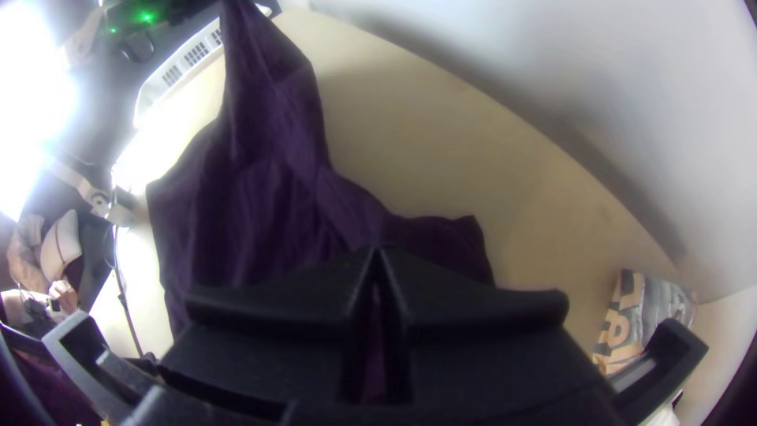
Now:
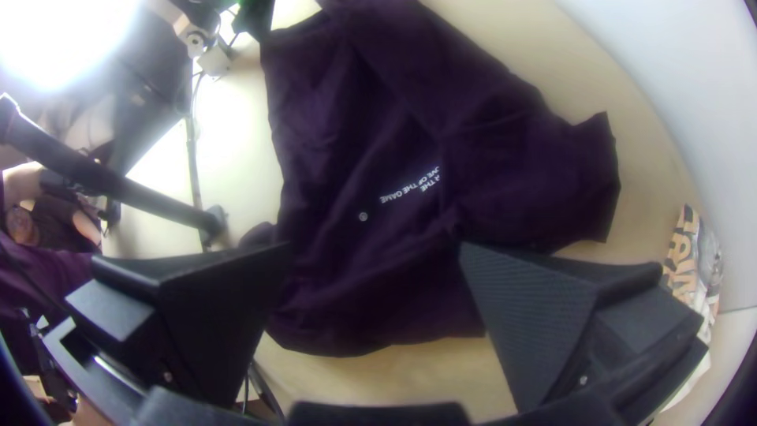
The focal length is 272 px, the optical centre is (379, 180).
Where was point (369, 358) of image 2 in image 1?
out of view
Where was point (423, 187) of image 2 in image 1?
hidden
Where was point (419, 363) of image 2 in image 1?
out of view
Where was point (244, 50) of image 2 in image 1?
[140, 198]
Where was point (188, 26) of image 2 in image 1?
[90, 189]
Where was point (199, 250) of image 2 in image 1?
hidden
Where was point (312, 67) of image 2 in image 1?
[180, 224]
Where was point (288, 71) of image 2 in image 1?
[165, 229]
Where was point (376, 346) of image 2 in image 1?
out of view
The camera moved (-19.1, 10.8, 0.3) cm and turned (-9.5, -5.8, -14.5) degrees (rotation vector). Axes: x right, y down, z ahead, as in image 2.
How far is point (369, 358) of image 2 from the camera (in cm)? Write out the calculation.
Same point in image 1: out of view, so can't triangulate
Depth ≈ 25.2 cm
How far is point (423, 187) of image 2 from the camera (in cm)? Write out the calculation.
Same point in image 1: hidden, so can't triangulate
Depth ≈ 28.8 cm
